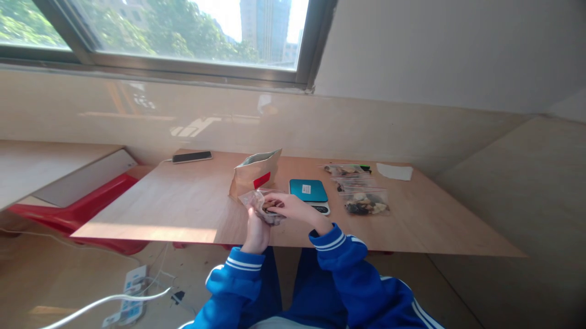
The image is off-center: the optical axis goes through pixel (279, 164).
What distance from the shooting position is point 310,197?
49.7 centimetres

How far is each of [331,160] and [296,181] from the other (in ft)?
0.982

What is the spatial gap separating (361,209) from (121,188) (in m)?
1.026

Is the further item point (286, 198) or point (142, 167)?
point (142, 167)

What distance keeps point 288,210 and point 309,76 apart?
56.4 centimetres

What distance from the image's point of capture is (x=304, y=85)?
1.685ft

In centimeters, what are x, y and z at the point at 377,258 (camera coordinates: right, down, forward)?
(58.5, 74.5, 87.3)

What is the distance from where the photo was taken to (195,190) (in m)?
0.528

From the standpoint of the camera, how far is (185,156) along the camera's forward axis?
0.672m

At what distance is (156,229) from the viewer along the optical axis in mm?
398

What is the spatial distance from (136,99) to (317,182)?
6.266 feet

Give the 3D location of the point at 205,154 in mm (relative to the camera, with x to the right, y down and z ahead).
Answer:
(-365, -73, 714)

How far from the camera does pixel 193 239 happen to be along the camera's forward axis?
1.273ft

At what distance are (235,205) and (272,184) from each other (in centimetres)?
16.7

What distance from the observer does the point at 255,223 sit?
32.0 cm

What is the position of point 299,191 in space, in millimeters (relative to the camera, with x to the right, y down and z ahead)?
(69, 122, 524)

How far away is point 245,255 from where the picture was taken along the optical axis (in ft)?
0.918

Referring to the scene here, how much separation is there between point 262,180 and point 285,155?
356mm

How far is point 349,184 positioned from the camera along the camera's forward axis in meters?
0.562
